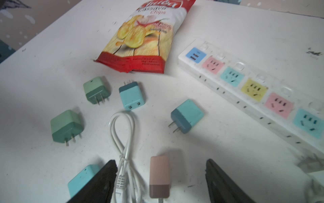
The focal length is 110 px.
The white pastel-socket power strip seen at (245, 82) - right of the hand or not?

Yep

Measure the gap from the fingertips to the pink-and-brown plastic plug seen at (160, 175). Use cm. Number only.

7.2

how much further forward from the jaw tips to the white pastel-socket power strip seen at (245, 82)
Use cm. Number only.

14.0

